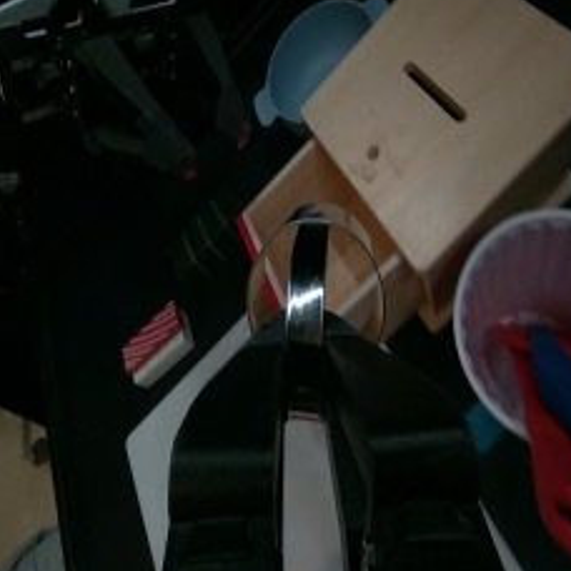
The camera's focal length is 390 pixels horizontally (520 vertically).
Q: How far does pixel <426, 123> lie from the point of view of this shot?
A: 0.276m
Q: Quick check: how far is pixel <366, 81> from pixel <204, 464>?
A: 0.291m
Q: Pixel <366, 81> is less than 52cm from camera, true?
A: Yep
